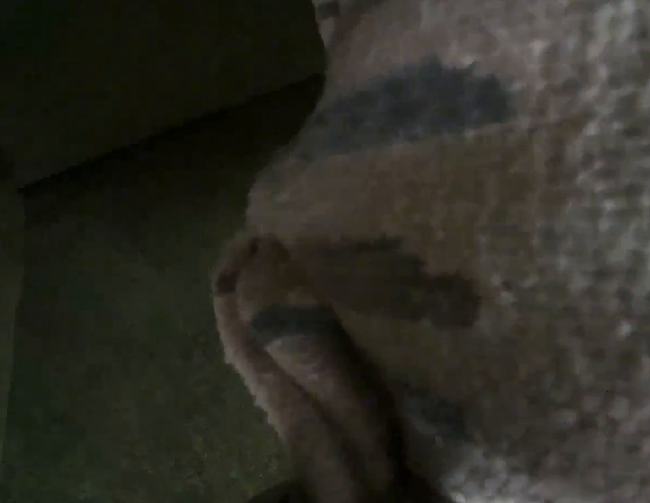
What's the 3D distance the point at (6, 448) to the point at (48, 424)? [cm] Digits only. 3.8
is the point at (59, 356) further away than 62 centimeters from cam no
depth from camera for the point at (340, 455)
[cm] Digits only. 10.2
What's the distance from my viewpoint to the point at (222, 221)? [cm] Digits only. 39.0
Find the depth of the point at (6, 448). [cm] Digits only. 35.9
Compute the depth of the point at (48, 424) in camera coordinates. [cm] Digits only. 36.2
